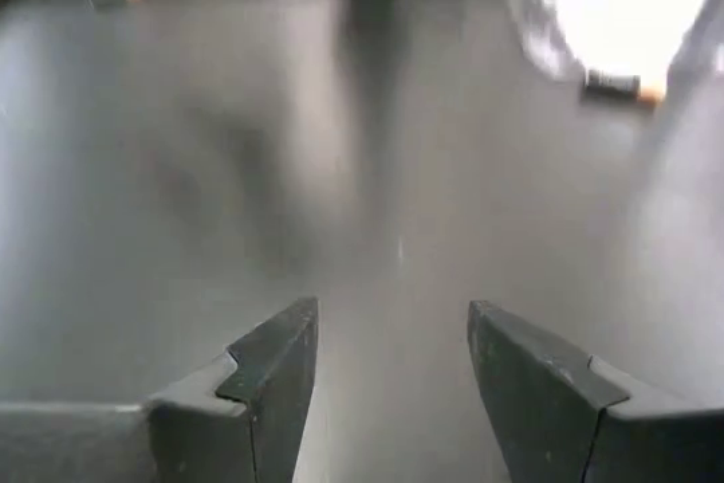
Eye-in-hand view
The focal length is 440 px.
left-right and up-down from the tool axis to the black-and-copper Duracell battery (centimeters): right by 19.9, then up by 5.8
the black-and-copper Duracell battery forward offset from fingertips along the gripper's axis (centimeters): 25.5
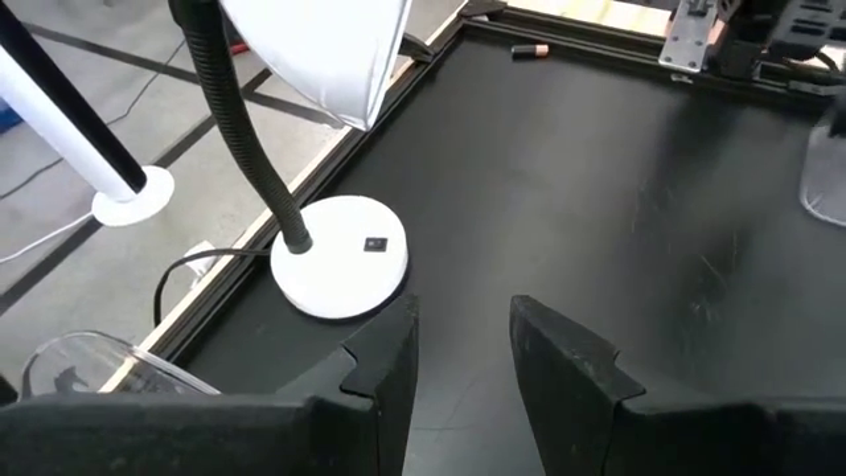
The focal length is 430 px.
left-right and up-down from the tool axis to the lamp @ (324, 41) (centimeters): left by 4.9, then up by 7.2
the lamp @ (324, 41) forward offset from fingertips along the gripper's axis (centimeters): 8.1
